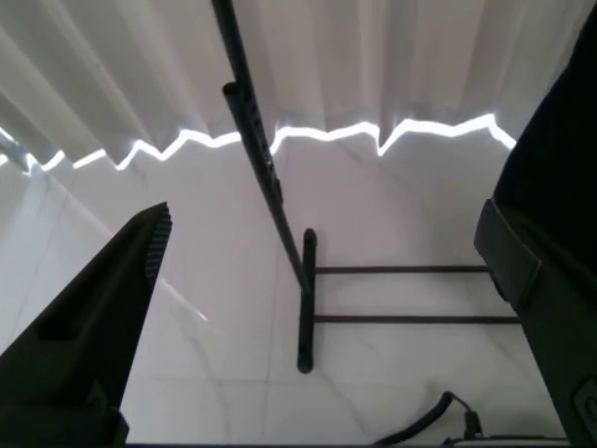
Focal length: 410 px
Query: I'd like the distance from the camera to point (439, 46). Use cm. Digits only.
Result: 109.4
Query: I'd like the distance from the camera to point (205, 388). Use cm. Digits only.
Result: 102.1
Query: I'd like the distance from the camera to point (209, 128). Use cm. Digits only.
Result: 139.2
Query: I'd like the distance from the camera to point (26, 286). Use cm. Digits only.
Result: 122.1
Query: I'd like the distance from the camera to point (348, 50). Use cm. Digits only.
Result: 110.5
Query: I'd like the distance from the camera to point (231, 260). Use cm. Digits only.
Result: 119.2
